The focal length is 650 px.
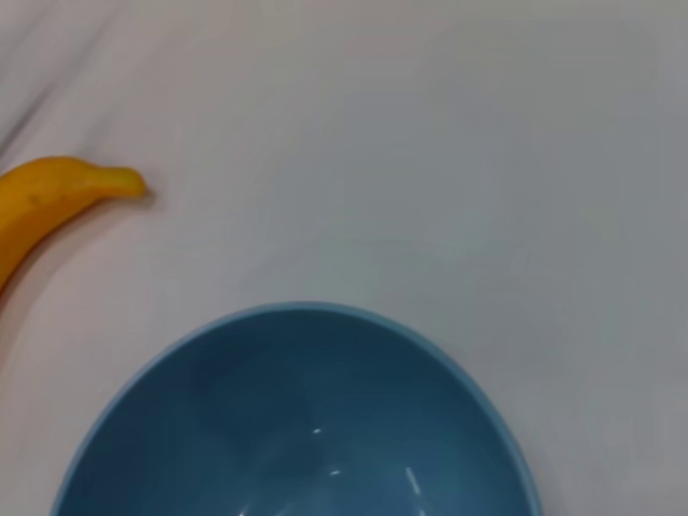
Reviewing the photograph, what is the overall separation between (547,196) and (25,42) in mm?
318

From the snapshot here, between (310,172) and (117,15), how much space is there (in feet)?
0.541

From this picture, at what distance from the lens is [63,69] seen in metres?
0.377

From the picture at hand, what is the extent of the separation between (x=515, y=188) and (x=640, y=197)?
0.163ft

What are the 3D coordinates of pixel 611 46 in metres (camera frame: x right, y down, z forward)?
(0.115, -0.094, 0.291)

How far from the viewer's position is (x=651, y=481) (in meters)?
0.235

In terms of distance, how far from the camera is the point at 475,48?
309 millimetres

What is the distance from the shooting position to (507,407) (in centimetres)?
25.5

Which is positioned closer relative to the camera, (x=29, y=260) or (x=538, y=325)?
(x=538, y=325)

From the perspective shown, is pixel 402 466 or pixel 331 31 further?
pixel 331 31

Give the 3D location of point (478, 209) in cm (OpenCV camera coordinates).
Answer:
(5.6, -2.2, 28.6)

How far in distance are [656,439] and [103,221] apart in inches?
10.71

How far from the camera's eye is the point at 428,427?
0.792 ft

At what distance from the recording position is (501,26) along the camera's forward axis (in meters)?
0.309

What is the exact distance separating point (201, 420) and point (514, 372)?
12.3 centimetres

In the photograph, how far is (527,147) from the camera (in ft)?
0.947

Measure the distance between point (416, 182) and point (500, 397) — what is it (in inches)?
4.04

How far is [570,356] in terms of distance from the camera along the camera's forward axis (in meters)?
0.256

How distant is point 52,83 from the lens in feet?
1.234

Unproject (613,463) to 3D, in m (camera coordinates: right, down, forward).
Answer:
(0.096, 0.075, 0.240)

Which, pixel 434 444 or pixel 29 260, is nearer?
pixel 434 444
